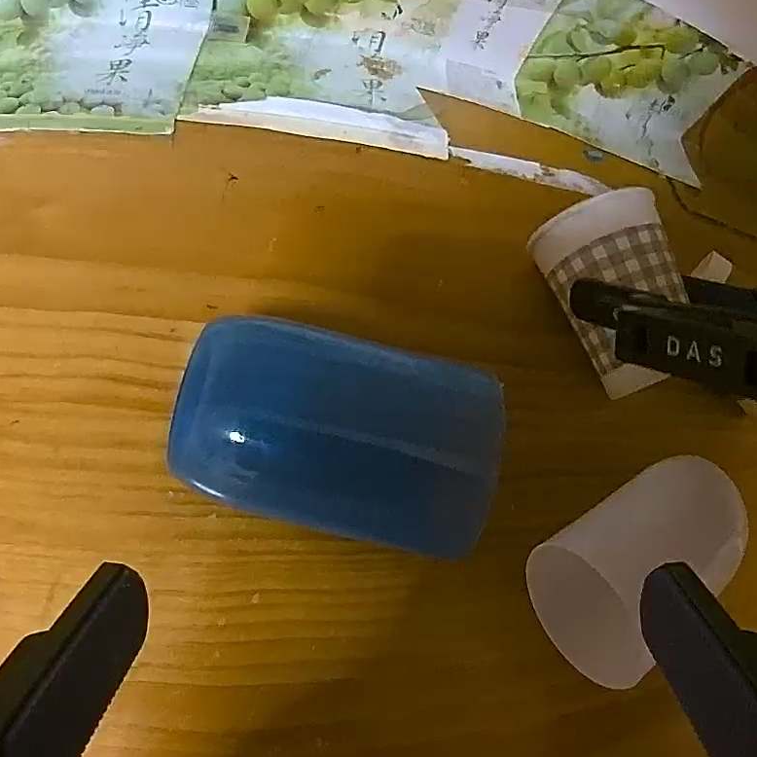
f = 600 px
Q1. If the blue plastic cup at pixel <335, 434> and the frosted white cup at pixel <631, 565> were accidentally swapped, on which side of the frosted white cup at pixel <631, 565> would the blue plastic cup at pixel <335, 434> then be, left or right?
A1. right

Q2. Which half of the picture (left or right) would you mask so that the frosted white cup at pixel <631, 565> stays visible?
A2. left

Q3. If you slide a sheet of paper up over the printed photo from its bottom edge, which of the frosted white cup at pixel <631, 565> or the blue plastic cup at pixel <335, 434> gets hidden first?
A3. the frosted white cup

